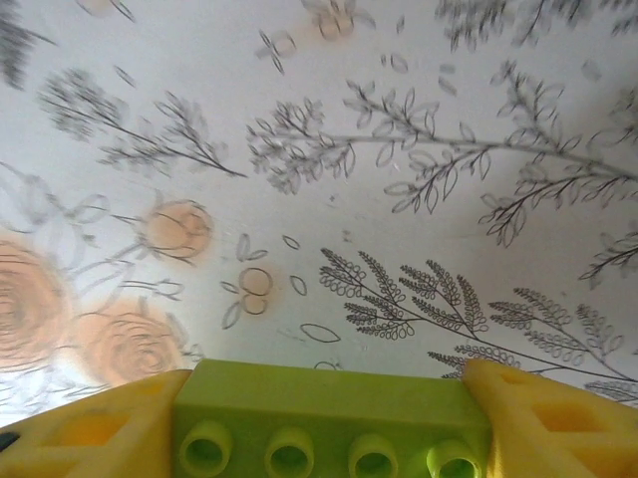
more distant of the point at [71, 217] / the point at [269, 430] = point at [71, 217]
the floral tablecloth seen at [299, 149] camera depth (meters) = 0.105
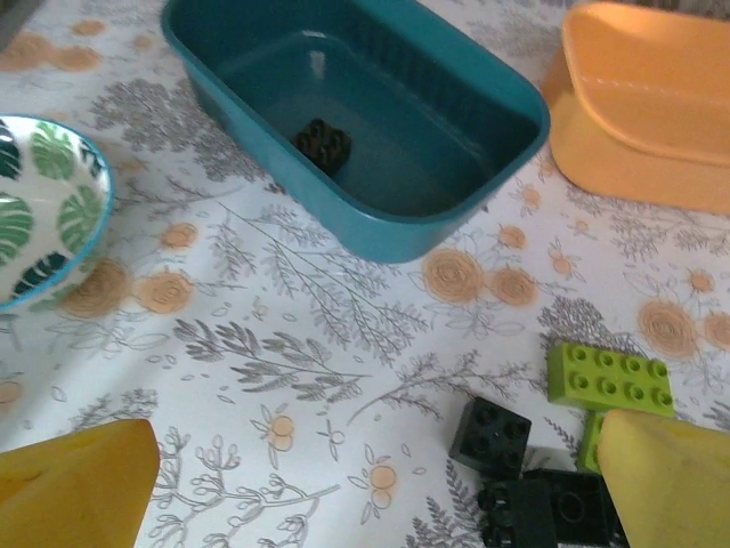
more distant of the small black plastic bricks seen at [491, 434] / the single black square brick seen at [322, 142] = single black square brick
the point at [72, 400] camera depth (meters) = 0.224
